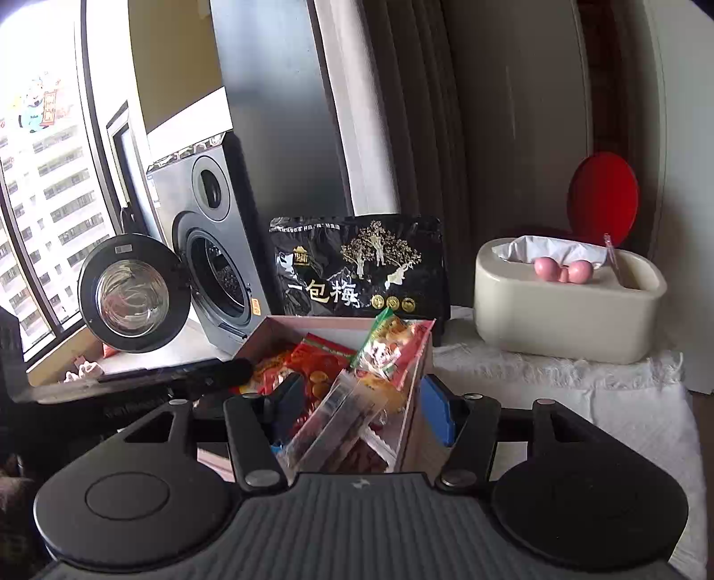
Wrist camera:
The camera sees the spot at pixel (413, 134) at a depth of 47 centimeters.
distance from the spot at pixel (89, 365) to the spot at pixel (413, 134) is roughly 181 centimeters
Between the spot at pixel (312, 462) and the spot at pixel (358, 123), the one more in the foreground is the spot at pixel (312, 462).
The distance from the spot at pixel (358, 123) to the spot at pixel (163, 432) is 43 centimeters.
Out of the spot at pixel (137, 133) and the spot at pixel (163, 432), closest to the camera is the spot at pixel (163, 432).
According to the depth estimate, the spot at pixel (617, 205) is 45 centimeters from the camera.
